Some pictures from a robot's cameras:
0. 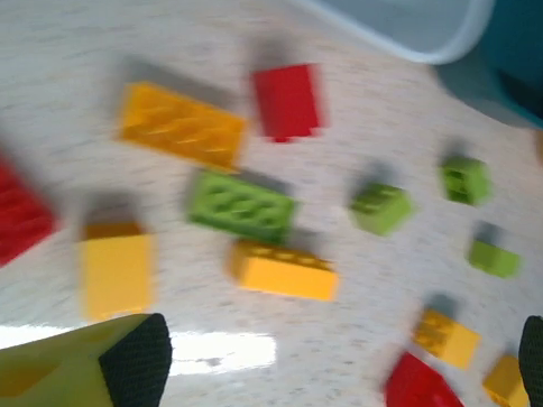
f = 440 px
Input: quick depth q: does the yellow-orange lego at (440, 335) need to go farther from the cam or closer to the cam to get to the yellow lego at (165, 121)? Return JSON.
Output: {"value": "closer"}
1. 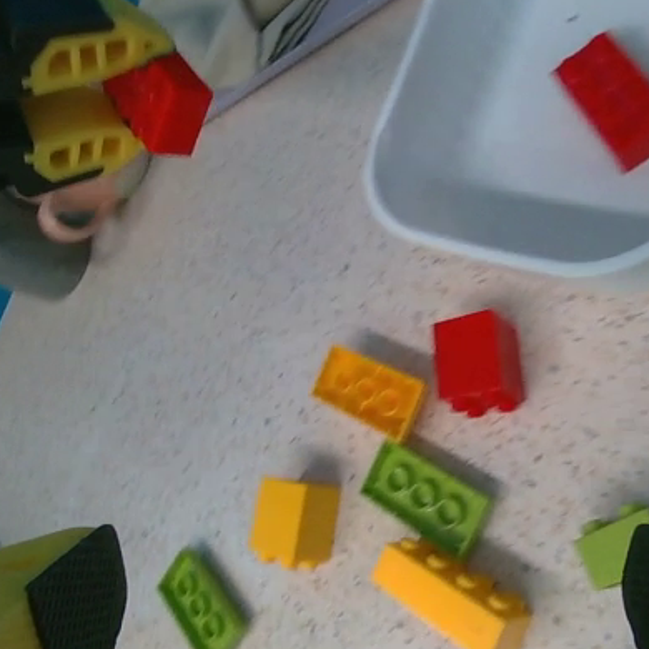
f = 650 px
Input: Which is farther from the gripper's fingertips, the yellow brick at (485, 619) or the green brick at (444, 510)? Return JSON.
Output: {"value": "green brick"}
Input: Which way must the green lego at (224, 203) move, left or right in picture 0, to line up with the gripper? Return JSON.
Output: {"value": "right"}
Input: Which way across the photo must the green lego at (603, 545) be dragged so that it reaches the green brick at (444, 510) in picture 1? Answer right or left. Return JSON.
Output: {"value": "left"}
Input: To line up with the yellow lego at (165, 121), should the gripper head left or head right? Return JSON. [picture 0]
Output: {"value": "left"}
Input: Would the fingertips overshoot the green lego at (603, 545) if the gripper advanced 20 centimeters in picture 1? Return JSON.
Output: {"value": true}
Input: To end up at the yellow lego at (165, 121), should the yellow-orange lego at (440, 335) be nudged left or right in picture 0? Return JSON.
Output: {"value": "left"}
